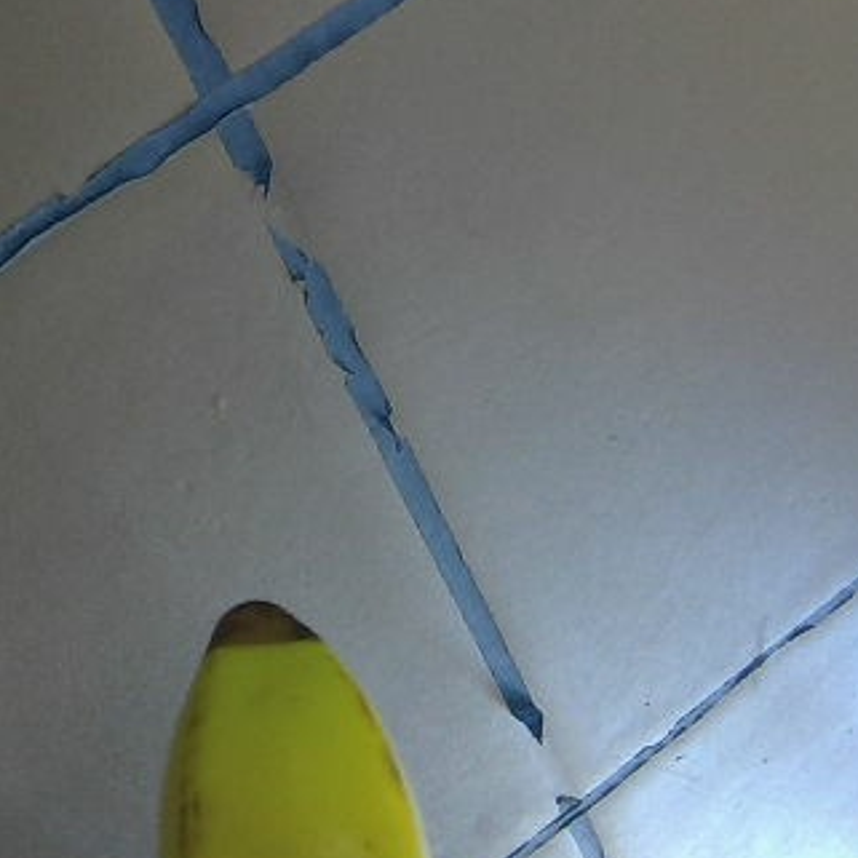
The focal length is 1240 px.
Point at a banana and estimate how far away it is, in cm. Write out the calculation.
Pixel: (292, 843)
Endpoints: (164, 792), (407, 792)
Span in pixels = 407 - 164 = 243 px
Real span ≈ 3.0 cm
Depth = focal length × real span / span in pixels = 1240 × 3.0 / 243 = 15.3 cm
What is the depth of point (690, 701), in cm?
56.2
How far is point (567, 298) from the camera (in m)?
0.407
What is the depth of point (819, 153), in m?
0.432
